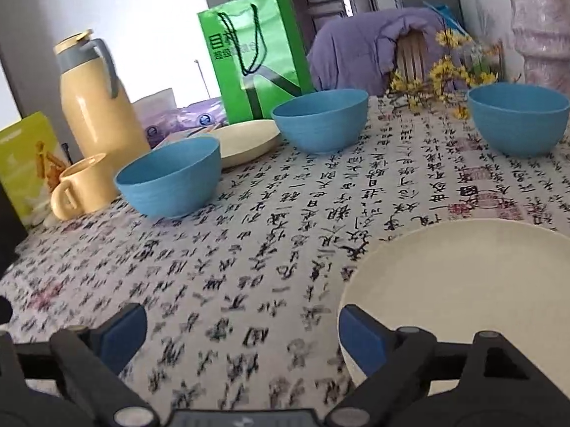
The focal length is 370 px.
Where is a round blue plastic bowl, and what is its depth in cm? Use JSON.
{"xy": [321, 121], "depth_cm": 46.1}
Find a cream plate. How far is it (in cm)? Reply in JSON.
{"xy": [455, 279], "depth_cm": 23.6}
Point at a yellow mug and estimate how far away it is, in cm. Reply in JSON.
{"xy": [84, 188], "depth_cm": 57.0}
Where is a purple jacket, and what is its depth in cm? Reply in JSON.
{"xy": [351, 52], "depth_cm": 114.3}
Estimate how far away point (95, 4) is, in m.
2.780
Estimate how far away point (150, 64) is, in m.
2.984
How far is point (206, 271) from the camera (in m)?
0.349
